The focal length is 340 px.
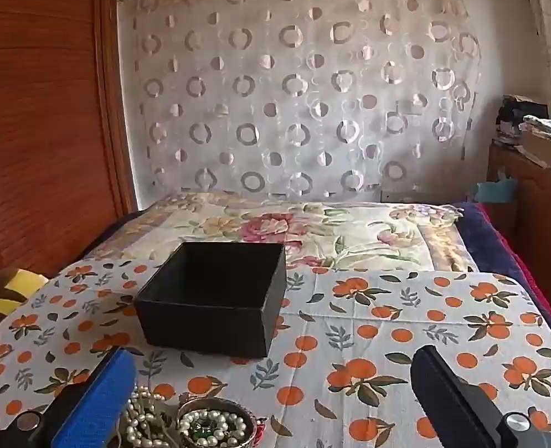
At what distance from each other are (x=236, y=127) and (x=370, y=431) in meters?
2.140

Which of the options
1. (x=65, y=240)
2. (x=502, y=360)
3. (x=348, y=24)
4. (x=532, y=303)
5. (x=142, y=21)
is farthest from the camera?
(x=142, y=21)

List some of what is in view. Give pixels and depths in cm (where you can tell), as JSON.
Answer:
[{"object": "round ornate metal dish", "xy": [216, 427], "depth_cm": 21.2}, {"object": "open black box", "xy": [214, 297]}]

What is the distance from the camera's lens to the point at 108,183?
1.345 metres

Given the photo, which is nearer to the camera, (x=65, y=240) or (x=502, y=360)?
(x=502, y=360)

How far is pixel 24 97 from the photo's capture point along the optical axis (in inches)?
32.30

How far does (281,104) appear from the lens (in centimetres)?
208.3

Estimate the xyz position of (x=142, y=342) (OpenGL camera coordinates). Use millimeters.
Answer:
(-140, -122, -323)

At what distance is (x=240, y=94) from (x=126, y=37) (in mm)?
983

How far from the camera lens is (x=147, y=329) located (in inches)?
12.15

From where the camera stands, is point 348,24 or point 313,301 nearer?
point 313,301

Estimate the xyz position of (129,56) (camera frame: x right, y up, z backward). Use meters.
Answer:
(-1.027, 1.215, -2.068)

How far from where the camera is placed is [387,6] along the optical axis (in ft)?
5.669

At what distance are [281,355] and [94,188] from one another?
4.044 ft

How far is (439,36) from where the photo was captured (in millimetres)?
1728

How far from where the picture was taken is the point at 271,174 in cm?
225.8

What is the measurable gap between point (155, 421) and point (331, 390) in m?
0.143

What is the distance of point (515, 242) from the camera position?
159.6 cm
